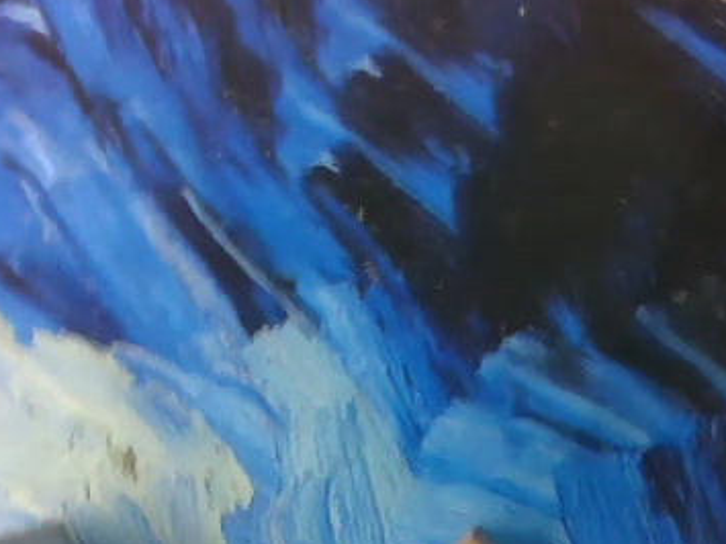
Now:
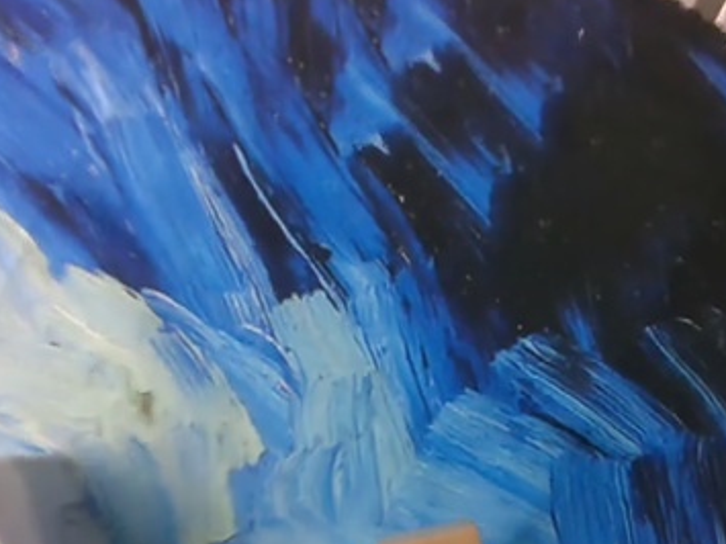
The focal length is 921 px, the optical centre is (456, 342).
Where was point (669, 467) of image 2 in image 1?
[683, 454]
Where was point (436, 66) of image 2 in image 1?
[376, 72]
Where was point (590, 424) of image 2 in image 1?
[592, 419]
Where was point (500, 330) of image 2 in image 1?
[480, 334]
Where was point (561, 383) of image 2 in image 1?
[555, 381]
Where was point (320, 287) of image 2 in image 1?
[289, 317]
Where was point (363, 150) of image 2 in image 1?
[313, 172]
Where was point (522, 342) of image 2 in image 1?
[508, 343]
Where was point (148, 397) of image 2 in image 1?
[130, 453]
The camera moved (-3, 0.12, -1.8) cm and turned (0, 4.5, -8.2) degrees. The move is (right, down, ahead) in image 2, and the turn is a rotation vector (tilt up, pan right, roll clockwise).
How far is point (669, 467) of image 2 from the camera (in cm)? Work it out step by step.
In image 1: (683, 454)
Lens distortion: small
With the camera's turn undone = (683, 454) rotated by (0, -4.5, 8.2) degrees = (590, 478)
Disparity in x = 590 - 669 = -79 px
Pixels from centre = 590 - 456 = 134 px
Depth = (focal length * move right - pixels from centre * move ahead) / disparity = (921 * (-3) - 134 * (-1.8)) / (-79) = (-2763 - (-241.2)) / (-79) = -2521.8 / (-79) = 31.9 cm
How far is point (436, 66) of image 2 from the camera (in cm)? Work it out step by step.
In image 1: (376, 72)
Lens distortion: small
With the camera's turn undone = (376, 72) rotated by (0, -4.5, 8.2) degrees = (343, 56)
Disparity in x = 343 - 436 = -93 px
Pixels from centre = 343 - 456 = -113 px
Depth = (focal length * move right - pixels from centre * move ahead) / disparity = (921 * (-3) - (-113) * (-1.8)) / (-93) = (-2763 - 203.4) / (-93) = -2966.4 / (-93) = 31.9 cm
